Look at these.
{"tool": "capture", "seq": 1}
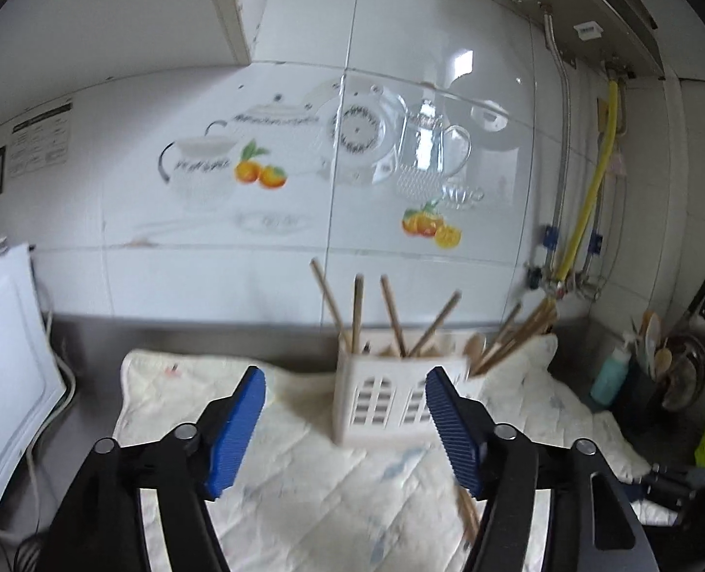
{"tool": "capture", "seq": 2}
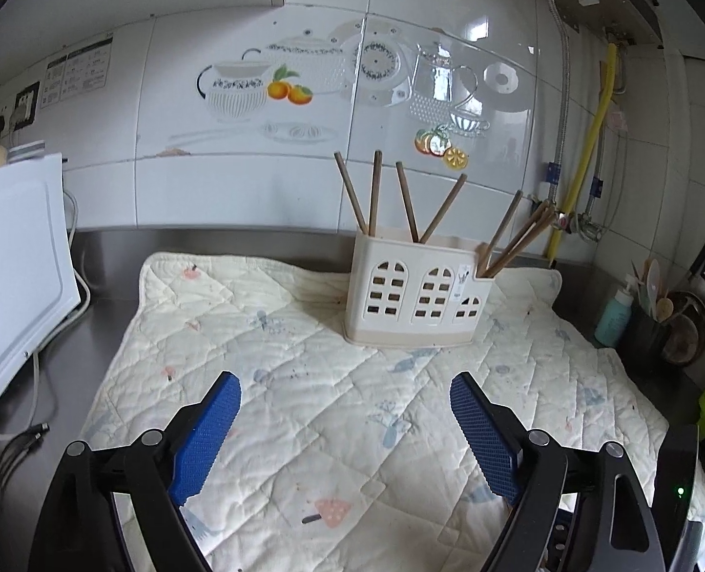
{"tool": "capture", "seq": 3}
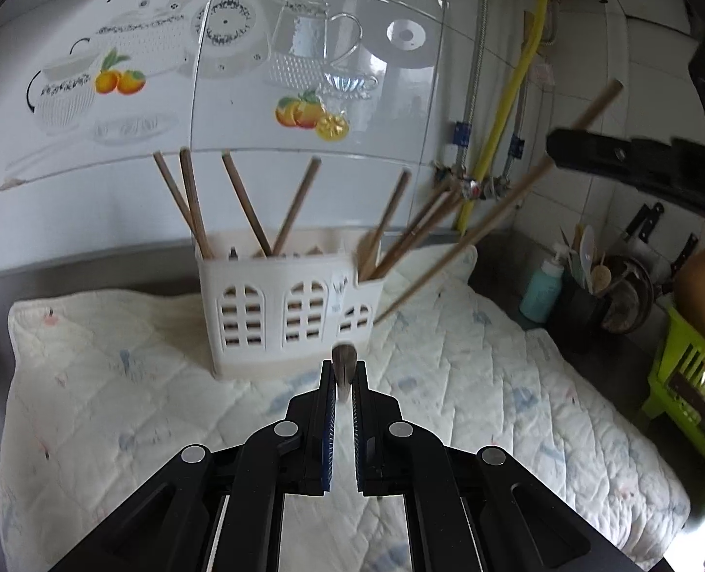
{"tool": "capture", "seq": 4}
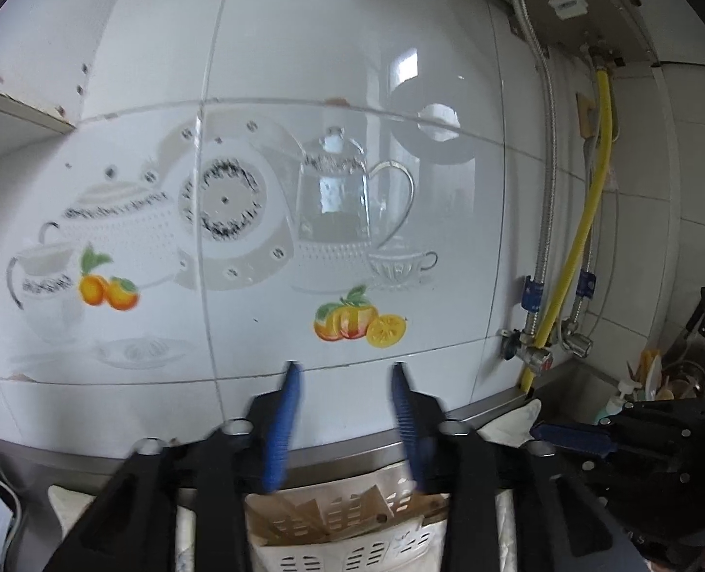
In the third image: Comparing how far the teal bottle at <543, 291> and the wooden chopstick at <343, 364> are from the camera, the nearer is the wooden chopstick.
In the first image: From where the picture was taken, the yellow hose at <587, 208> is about 41.2cm away.
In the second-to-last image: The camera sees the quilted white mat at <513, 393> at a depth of 33.2cm.
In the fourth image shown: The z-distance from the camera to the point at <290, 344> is 27.6cm.
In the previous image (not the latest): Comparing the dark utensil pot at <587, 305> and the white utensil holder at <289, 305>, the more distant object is the dark utensil pot.
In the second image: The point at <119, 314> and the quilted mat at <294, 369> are 30.8cm apart.
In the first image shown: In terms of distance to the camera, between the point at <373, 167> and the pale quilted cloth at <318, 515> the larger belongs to the point at <373, 167>.
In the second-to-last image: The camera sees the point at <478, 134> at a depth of 45.8cm.
